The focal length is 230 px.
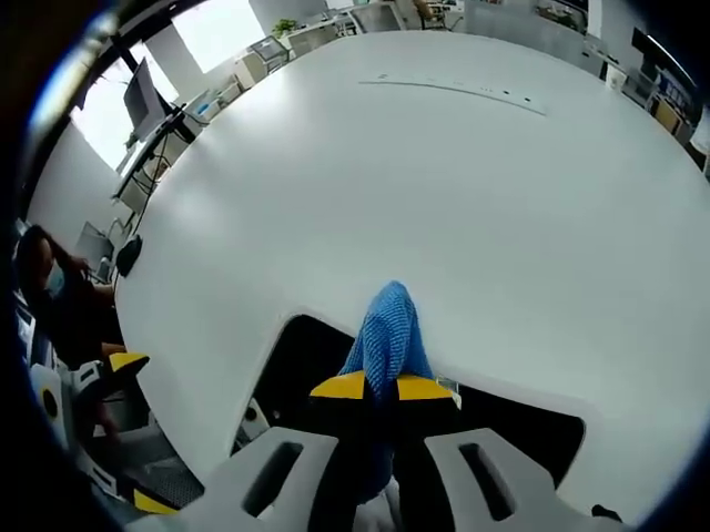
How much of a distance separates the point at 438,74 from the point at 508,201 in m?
0.290

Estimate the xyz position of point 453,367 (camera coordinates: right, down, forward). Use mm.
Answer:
(52, 59, 125)

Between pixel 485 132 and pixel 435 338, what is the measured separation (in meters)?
0.219

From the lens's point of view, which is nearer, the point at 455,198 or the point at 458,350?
the point at 458,350

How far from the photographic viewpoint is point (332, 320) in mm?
154

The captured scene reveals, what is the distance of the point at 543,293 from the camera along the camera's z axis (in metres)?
0.128

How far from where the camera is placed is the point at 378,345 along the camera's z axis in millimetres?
100

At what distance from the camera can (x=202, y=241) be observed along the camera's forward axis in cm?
22.6

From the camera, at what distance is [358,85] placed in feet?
0.969

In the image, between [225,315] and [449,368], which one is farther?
[225,315]

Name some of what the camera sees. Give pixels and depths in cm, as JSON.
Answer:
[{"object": "blue cleaning cloth", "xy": [386, 333], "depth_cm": 10.2}]

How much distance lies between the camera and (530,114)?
0.203 meters

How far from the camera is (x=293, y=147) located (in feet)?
0.820

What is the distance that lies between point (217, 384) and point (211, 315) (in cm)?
6.5

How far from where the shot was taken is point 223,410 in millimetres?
143

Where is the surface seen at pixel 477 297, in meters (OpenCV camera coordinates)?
(0.072, 0.019, 0.139)

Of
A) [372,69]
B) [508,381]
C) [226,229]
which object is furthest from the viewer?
[372,69]

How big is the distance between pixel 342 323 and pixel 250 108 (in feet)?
1.739
